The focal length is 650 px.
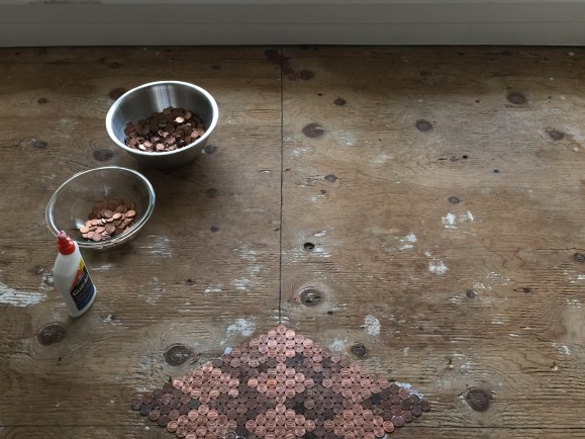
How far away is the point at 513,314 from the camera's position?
4.08ft

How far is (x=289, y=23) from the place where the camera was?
174 cm

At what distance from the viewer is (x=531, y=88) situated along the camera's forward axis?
1676 millimetres

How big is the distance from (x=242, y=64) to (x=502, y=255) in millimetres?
856

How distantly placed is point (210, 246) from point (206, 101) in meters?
0.37

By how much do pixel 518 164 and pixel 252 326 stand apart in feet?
2.41

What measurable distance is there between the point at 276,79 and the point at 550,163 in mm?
712

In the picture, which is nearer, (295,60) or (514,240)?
(514,240)

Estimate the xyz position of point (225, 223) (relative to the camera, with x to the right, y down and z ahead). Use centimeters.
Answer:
(-14, 1, 139)

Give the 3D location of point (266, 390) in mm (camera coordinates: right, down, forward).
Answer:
(-46, 299, 1138)

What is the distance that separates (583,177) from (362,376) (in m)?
0.72

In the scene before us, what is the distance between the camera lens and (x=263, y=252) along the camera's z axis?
134cm

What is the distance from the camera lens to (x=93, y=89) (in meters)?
1.68

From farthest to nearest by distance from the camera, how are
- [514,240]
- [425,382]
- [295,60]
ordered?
[295,60] → [514,240] → [425,382]

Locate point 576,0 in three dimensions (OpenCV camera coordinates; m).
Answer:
(0.73, -0.56, 1.66)

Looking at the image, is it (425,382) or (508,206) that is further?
(508,206)

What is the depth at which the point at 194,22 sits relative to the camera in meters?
1.74

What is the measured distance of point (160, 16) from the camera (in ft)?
5.65

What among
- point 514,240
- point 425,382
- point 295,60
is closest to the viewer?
point 425,382

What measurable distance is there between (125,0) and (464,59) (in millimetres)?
907

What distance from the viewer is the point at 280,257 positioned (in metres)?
1.33

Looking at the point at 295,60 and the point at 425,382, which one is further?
the point at 295,60

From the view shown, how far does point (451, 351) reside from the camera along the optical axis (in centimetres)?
119
